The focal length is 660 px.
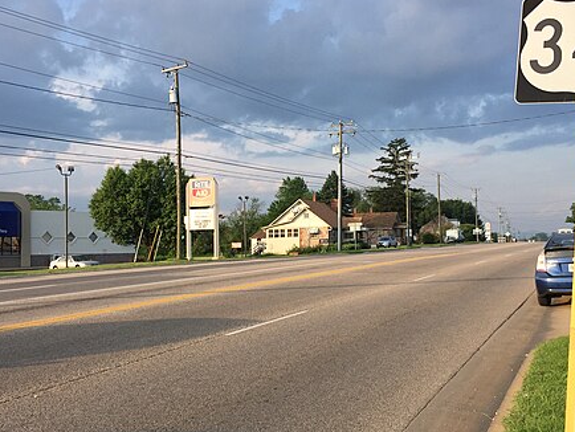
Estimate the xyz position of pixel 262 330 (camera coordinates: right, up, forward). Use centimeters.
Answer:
(-39, -183, 1052)

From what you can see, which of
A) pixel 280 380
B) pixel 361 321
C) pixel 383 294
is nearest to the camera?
pixel 280 380

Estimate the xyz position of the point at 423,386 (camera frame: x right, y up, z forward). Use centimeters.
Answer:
(149, -187, 722)

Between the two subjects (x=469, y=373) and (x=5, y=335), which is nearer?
(x=469, y=373)

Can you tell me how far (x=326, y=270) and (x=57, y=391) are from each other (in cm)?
1825

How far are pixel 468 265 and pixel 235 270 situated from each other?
10.2 meters

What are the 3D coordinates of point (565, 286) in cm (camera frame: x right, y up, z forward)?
(556, -142, 1320)

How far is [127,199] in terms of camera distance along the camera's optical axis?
6196 centimetres

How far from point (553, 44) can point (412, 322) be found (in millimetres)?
8322

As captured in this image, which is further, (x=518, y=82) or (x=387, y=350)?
(x=387, y=350)

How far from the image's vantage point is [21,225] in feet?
185

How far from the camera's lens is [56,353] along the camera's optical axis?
868cm

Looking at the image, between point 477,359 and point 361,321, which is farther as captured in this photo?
point 361,321

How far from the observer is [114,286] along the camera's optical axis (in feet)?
62.4

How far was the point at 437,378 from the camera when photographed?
7.61 m

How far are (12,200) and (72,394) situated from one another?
175ft

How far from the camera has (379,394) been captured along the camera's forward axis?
684 centimetres

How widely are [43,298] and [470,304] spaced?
997 centimetres

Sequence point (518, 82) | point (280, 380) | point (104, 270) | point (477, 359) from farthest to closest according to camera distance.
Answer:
1. point (104, 270)
2. point (477, 359)
3. point (280, 380)
4. point (518, 82)

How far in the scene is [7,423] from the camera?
18.8ft

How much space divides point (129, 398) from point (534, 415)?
378cm

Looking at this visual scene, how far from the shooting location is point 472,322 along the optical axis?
11.8 metres

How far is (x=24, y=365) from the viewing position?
800cm
